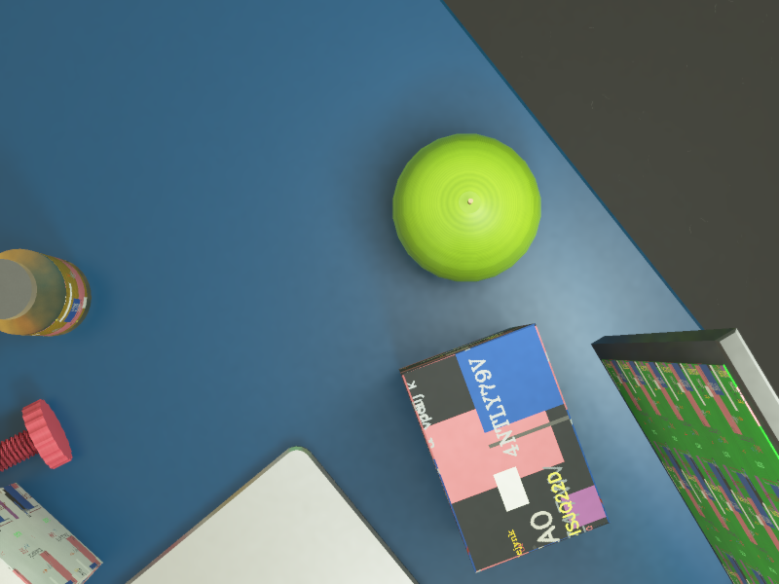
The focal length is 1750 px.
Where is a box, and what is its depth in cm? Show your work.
Location: (503, 446)
Endpoints: (466, 344), (542, 547)
Span in pixels = sqrt((542 - 466)^2 + (547 - 344)^2) = 217 px
Real span ≈ 10.2 cm
Distance from the camera = focal length * real span / span in pixels = 1750 * 10.2 / 217 = 82.3 cm
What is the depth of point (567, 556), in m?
0.997
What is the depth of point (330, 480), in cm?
98.7
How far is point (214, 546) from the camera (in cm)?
98.4
